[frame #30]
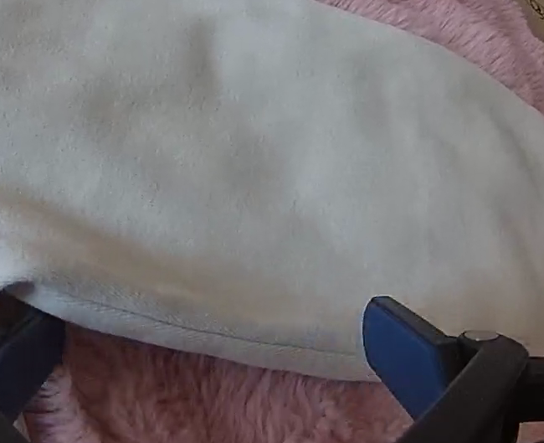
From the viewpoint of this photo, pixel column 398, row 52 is 27 cm away.
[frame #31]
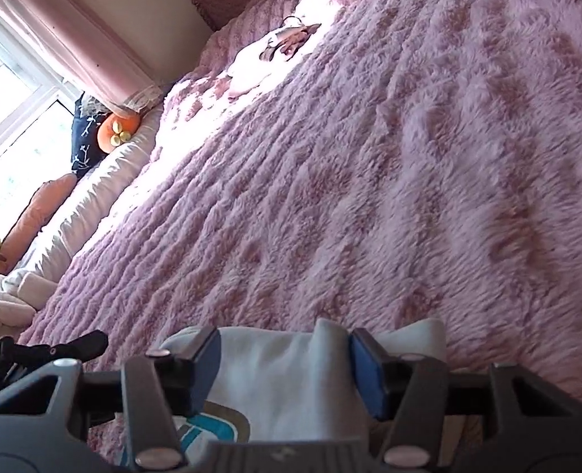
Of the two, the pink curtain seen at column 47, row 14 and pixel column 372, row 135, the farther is the pink curtain seen at column 47, row 14.
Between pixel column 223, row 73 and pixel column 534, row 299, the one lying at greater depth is pixel column 223, row 73.
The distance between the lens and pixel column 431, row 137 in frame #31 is 34 cm.
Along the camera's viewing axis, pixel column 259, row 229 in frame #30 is 19 cm out.
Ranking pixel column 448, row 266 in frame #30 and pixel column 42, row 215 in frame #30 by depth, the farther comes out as pixel column 448, row 266 in frame #30.
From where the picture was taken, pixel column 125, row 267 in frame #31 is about 72 cm away.
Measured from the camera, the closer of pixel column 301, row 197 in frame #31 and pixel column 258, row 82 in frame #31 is pixel column 301, row 197 in frame #31.
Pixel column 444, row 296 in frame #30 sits 20 cm from the camera.
